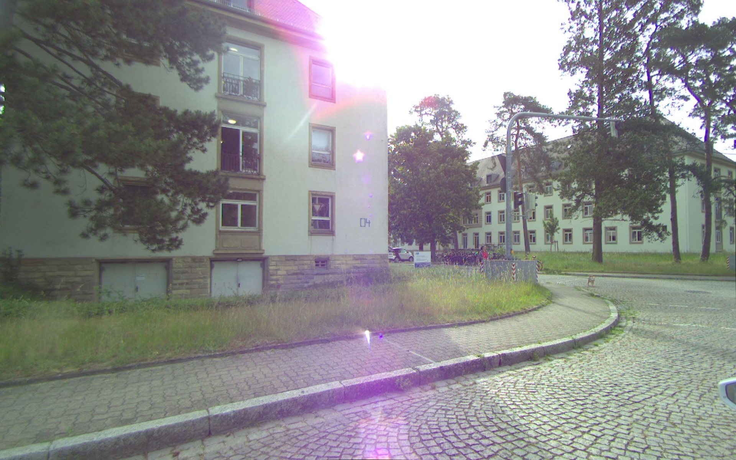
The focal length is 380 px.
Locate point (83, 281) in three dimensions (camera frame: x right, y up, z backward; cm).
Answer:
(-1131, -186, -1486)

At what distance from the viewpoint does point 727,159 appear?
4818 centimetres

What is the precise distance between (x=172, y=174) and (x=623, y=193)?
23.6 m

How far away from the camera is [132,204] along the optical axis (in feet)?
31.1

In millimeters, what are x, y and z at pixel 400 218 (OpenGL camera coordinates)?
(2746, 1314, -35316)

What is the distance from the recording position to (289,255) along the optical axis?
19.1 meters

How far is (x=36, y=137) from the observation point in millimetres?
6940

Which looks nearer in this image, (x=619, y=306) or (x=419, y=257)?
(x=619, y=306)

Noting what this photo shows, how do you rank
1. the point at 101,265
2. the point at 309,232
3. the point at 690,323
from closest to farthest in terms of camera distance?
the point at 690,323, the point at 101,265, the point at 309,232

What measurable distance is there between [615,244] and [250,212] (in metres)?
47.3

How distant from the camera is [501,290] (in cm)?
976

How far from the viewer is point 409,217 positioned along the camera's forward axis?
113 ft

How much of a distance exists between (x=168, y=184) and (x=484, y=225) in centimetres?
6218

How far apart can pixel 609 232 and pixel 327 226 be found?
44.5 metres

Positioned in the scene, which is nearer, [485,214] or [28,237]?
[28,237]

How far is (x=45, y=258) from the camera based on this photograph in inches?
562

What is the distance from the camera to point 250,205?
21.1 metres

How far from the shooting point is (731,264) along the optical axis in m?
21.3

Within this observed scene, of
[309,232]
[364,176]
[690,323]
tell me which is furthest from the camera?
[364,176]

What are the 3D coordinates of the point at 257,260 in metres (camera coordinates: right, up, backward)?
(-5.64, -1.31, -18.68)

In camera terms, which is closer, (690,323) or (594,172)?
(690,323)

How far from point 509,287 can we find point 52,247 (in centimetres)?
1646

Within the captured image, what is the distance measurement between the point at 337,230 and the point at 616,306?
13549 millimetres
